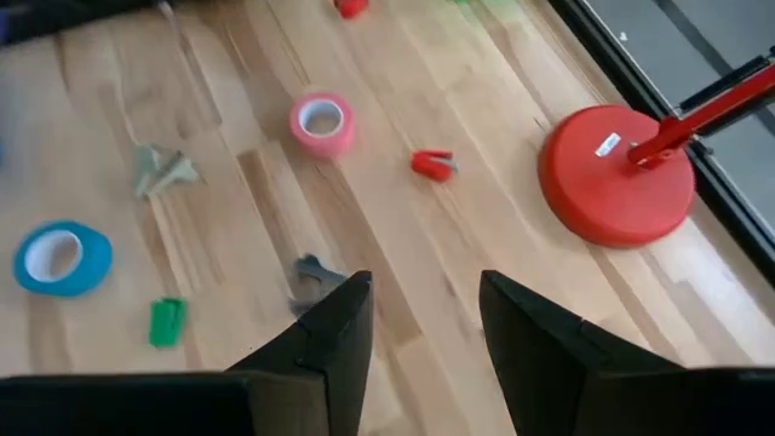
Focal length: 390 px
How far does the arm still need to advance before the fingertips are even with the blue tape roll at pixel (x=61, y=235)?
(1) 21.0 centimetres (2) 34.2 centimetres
1
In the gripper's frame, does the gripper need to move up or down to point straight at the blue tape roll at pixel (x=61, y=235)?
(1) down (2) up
1
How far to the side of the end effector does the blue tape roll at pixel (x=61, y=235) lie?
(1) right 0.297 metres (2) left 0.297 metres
2
